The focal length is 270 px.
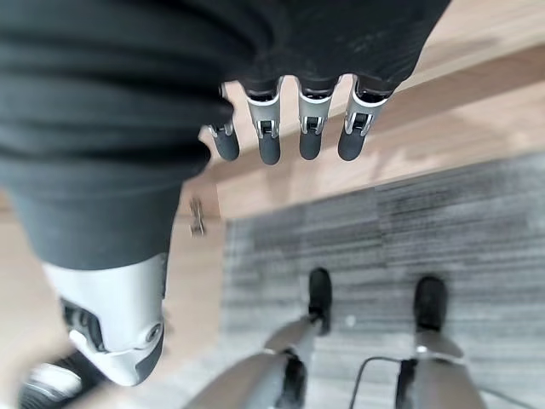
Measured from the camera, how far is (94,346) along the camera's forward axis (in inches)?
3.66

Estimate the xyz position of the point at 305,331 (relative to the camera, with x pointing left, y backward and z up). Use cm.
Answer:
(-9.7, -58.5, -25.1)

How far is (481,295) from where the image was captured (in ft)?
1.94

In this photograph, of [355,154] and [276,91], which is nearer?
[276,91]

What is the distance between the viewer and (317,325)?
2.277ft

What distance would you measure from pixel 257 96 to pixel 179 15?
0.10 m

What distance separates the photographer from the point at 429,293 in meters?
0.61

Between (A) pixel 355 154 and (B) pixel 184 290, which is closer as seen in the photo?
(A) pixel 355 154

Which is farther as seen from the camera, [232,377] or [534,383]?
[534,383]

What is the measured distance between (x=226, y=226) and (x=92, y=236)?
0.85 meters

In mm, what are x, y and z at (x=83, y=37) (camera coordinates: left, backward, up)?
(26, -40, 27)

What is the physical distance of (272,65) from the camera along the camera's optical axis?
0.07 m

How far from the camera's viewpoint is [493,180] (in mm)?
584

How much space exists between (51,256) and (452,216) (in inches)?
29.09

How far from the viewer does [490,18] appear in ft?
0.81

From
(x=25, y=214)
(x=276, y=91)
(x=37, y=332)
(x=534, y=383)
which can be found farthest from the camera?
(x=534, y=383)

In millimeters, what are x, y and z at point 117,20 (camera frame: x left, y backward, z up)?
(21, -39, 28)

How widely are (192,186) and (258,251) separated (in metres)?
0.29

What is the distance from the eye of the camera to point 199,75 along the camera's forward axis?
0.05 m

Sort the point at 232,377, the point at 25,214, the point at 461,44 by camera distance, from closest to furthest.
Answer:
1. the point at 25,214
2. the point at 461,44
3. the point at 232,377

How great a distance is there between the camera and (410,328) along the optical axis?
0.65m

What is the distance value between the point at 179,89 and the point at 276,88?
0.09 m

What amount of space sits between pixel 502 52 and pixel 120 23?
1.115 ft
